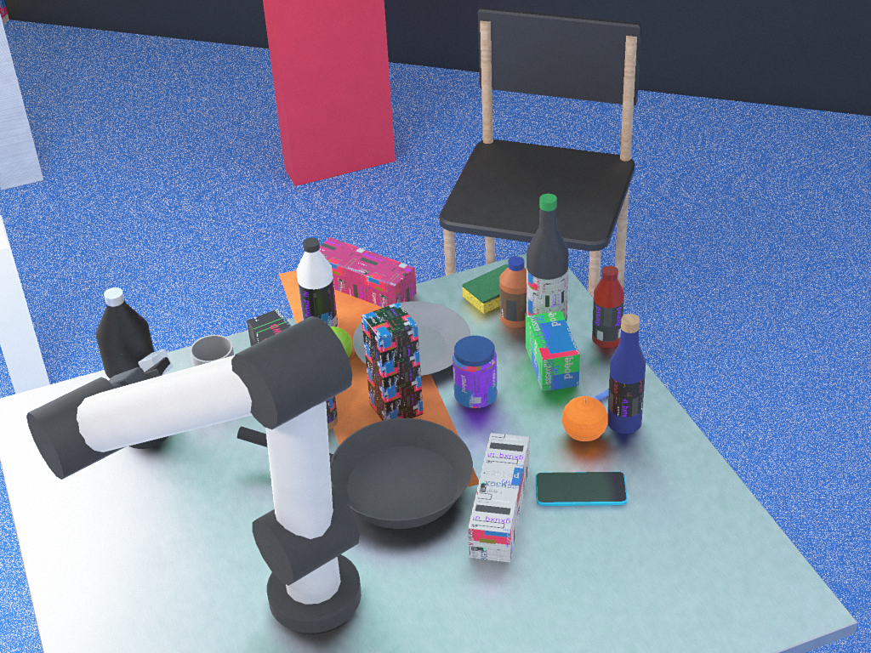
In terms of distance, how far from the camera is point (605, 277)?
251.4 cm

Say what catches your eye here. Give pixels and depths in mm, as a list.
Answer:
- bottle (627, 379): 2338 mm
- box (368, 274): 2696 mm

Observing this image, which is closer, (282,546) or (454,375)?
(282,546)

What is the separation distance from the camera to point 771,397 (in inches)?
143.44

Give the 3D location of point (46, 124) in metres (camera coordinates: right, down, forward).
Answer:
(-1.366, -0.709, 4.892)

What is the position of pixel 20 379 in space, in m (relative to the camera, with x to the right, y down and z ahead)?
(-1.094, 0.140, 3.676)

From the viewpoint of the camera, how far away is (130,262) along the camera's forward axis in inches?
166.57

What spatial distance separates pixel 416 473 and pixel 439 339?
0.354m

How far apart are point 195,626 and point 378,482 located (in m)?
0.398

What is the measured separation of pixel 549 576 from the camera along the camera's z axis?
7.141 ft

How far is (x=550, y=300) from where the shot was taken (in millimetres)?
2551

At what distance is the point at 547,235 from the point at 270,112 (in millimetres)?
2598

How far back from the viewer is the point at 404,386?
7.921ft

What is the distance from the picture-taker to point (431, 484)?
2.336 metres

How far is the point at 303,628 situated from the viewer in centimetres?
209.9

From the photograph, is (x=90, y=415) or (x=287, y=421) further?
(x=90, y=415)

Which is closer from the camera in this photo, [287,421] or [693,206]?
[287,421]

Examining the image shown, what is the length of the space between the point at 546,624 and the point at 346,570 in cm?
31.8
